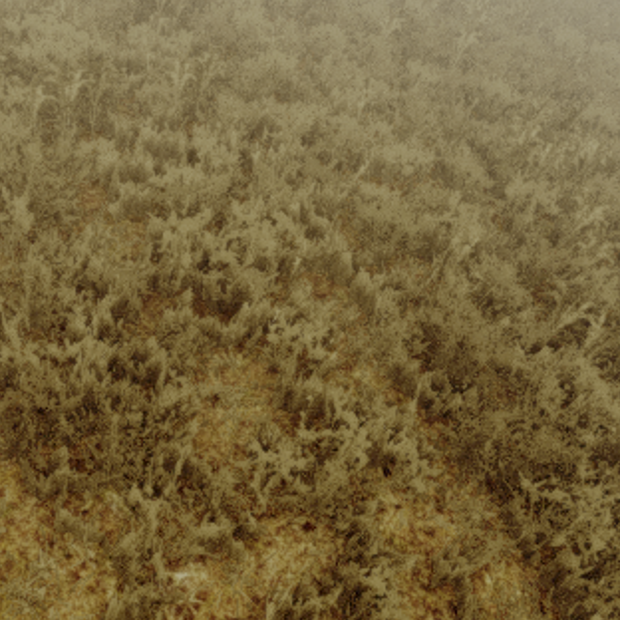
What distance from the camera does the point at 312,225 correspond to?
574cm

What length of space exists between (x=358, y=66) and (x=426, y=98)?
1.31 m

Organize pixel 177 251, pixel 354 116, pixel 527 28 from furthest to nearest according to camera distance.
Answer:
pixel 527 28 > pixel 354 116 > pixel 177 251

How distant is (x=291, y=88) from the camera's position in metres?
7.21

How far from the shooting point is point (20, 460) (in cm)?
354

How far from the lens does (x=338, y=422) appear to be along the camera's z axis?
174 inches

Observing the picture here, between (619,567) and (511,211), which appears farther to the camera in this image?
(511,211)

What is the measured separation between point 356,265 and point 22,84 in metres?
3.29

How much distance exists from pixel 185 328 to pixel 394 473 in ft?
5.44

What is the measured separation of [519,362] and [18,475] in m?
3.66

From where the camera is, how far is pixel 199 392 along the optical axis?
4469 mm

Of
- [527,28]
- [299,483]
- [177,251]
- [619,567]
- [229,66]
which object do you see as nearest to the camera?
[299,483]

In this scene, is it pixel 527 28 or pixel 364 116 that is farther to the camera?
pixel 527 28

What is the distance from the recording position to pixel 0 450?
11.8ft

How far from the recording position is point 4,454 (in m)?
3.67

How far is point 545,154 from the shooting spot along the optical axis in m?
7.13

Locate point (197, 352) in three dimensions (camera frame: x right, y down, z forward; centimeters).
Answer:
(-83, 28, 467)

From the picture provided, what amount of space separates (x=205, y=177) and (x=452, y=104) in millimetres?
4275

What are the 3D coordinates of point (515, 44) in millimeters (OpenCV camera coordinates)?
(3062, -4006, 9357)

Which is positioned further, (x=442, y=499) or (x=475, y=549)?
(x=442, y=499)

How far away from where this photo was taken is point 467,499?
15.1ft

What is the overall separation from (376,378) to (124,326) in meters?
1.94

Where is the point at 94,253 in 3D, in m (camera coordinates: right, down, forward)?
(-1.57, -0.42, 4.48)
